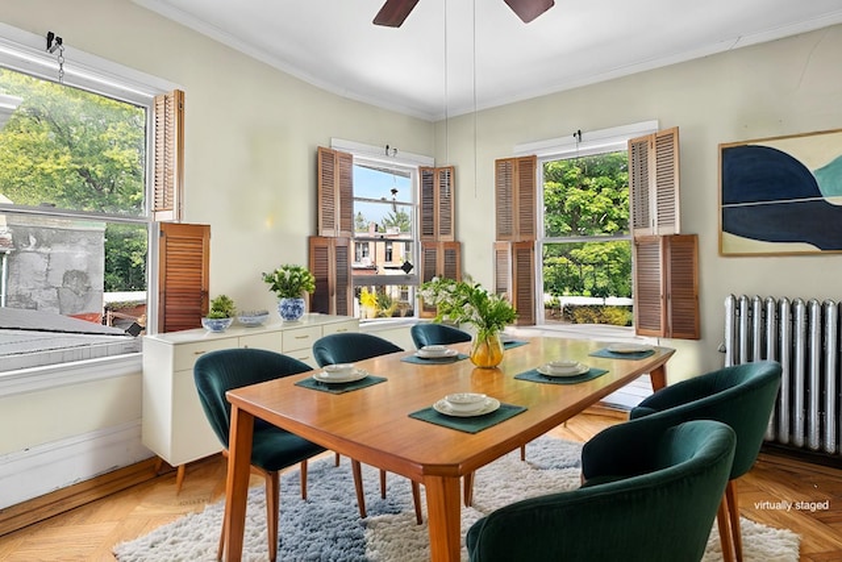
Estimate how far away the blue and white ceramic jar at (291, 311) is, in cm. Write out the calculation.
Opposite edges: (277, 309), (305, 309)
Actual size ≈ 21.0 cm
Size in the image = 305 − 277 = 28 px
Focal length ≈ 470 px
Distance from the camera = focal length × actual size ÷ size in the image = 470 × 21.0 ÷ 28 = 352.5 cm
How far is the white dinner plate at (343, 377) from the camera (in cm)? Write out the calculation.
Opposite edges: (312, 376), (367, 375)
Actual size ≈ 22.2 cm
Size in the image = √((367 − 312)² + (376 − 375)²) = 55 px
Distance from the camera = focal length × actual size ÷ size in the image = 470 × 22.2 ÷ 55 = 189.7 cm
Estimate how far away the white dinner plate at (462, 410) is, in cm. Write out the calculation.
Opposite edges: (432, 407), (500, 405)
Actual size ≈ 21.3 cm
Size in the image = √((500 − 432)² + (407 − 405)²) = 68 px
Distance from the camera = focal length × actual size ÷ size in the image = 470 × 21.3 ÷ 68 = 147.2 cm
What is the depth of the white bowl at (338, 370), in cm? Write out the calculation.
Opposite edges: (323, 371), (354, 368)
Actual size ≈ 13.1 cm
Size in the image = √((354 − 323)² + (371 − 368)²) = 31 px
Distance from the camera = focal length × actual size ÷ size in the image = 470 × 13.1 ÷ 31 = 198.6 cm
